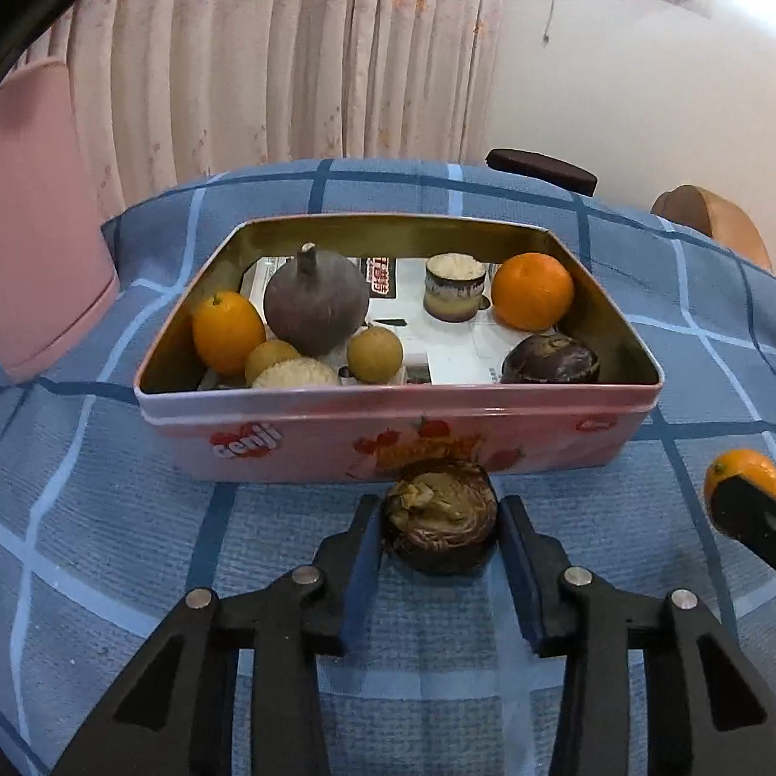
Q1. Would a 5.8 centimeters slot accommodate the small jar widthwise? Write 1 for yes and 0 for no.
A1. 1

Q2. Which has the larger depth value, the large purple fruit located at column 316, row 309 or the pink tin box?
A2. The large purple fruit

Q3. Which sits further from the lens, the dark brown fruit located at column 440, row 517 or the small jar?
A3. The small jar

